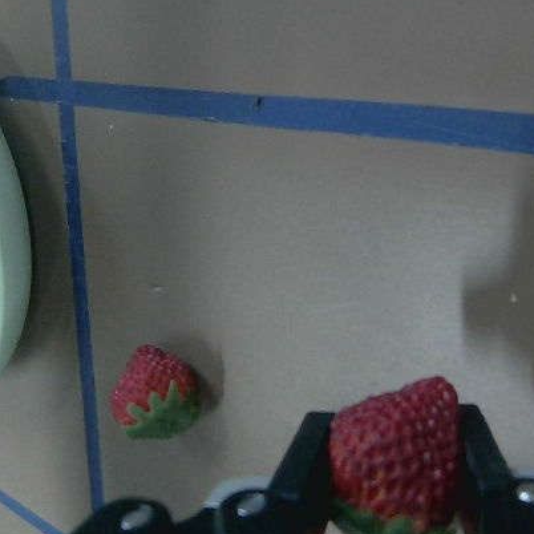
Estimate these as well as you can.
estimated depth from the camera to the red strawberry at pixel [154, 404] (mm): 222
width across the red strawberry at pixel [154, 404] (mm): 32
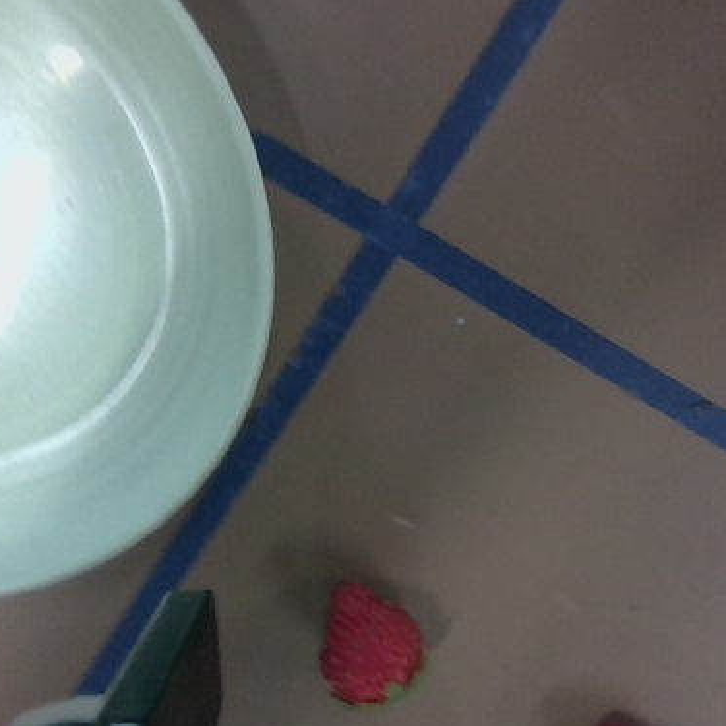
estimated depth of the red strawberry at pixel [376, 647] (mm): 277
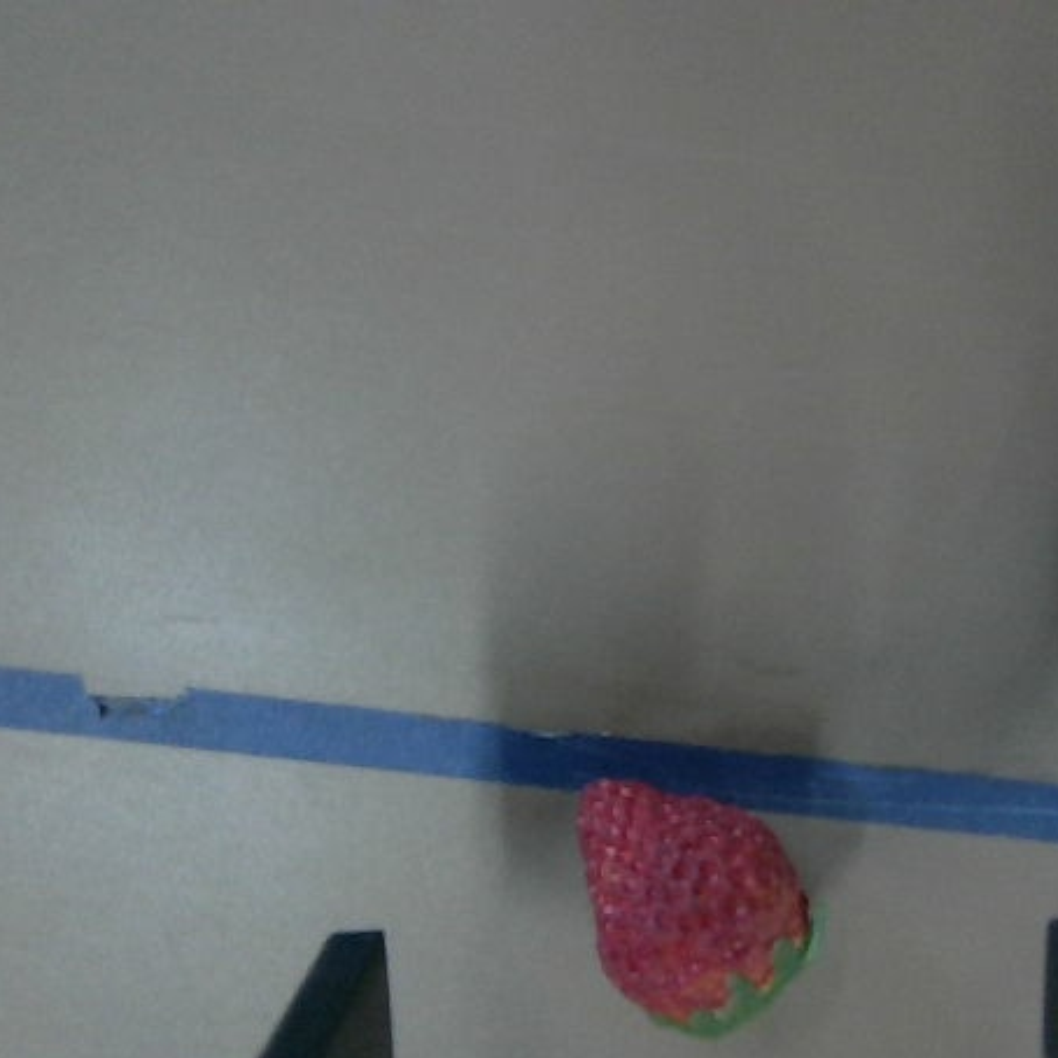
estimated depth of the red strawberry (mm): 148
